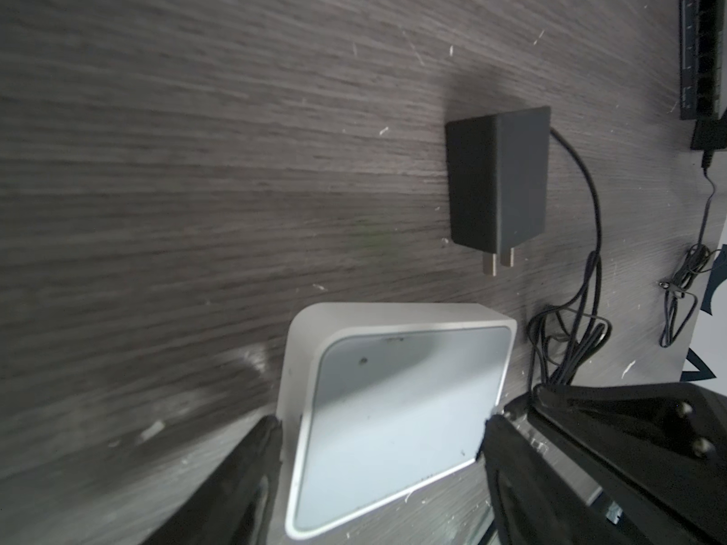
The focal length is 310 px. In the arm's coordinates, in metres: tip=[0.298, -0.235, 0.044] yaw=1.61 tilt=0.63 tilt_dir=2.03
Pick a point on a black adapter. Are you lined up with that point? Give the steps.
Black adapter: at (497, 146)
Where the gripper would land if lowered straight down: (362, 420)
Offset right in the picture ≈ 0.054 m
Offset up in the picture ≈ 0.083 m
Picture right, in the arm's axes = (cos(yaw), sin(yaw)) = (cos(1.61), sin(1.61)) = (-0.039, 0.999)
Picture up, in the arm's axes = (-sin(yaw), cos(yaw)) = (-0.999, -0.039)
Move = offset right * picture right + offset up * picture up = 0.054 * (-0.039, 0.999) + 0.083 * (-0.999, -0.039) = (-0.085, 0.051) m
New position = tip + move = (0.298, -0.235) + (-0.085, 0.051) = (0.213, -0.184) m
Distance to move = sqrt((-0.085)^2 + 0.051^2) = 0.099 m
Lined up (within 0.02 m)? 0.099 >= 0.02, so no
